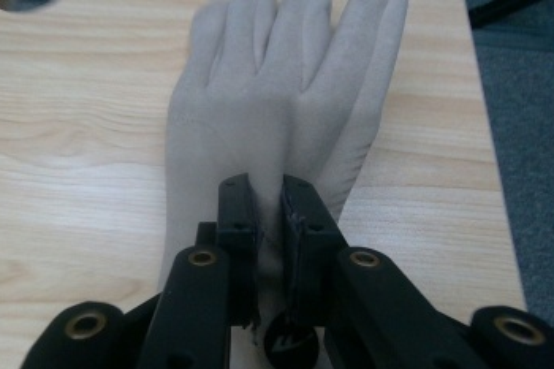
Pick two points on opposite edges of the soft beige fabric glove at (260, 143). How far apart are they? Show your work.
Physical size ≈ 8.3 cm
Endpoints: (167, 120), (359, 169)
Apparent size = √((359 − 167)² + (169 − 120)²) = 198 px
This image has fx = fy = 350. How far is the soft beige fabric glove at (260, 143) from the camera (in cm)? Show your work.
Distance = focal length × physical size / apparent size = 350 × 8.3 / 198 = 14.7 cm
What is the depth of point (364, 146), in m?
0.136
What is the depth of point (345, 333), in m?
0.070
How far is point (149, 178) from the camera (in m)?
0.150
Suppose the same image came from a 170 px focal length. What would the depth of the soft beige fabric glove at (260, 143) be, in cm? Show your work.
Distance = focal length × physical size / apparent size = 170 × 8.3 / 198 = 7.1 cm
